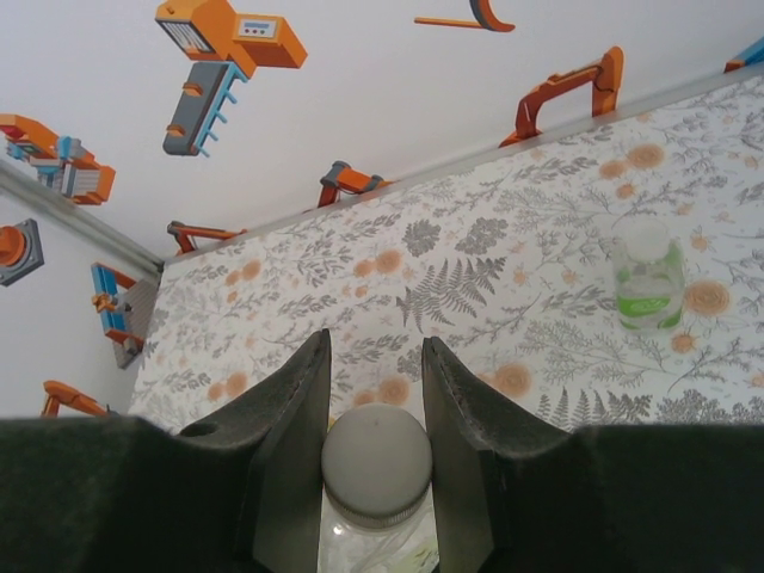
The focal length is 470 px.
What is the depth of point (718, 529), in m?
0.030
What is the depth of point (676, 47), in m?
0.585
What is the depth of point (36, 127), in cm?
68.1
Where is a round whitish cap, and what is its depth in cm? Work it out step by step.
Pixel: (377, 454)
Edges: (376, 404), (376, 528)
Size in the image = 528 - 404 = 124 px
Physical size ≈ 3.0 cm
Distance from the camera = focal length · physical size / size in the image = 470 · 3.0 / 124 = 11.4 cm
